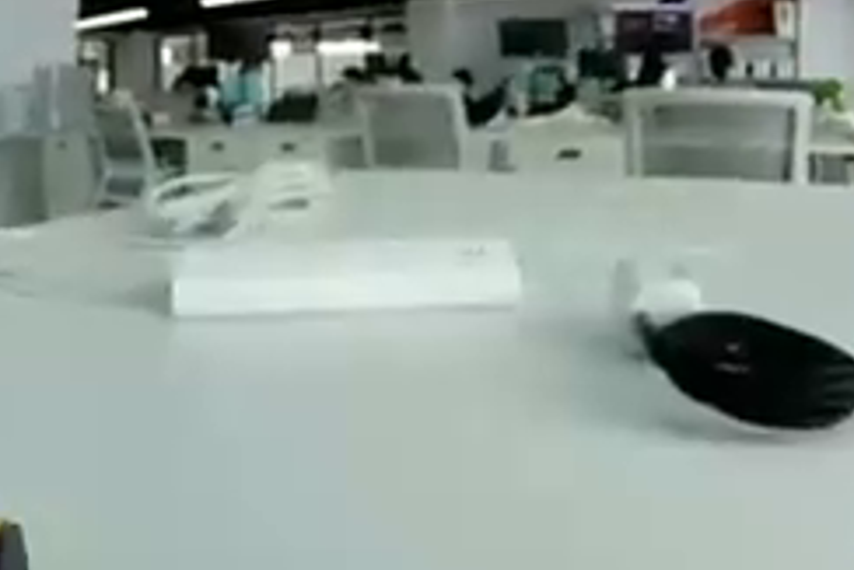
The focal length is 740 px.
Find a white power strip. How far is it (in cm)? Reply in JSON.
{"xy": [243, 278], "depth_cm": 42.2}
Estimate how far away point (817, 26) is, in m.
4.879
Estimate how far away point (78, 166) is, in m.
3.580
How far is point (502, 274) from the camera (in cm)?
43.6
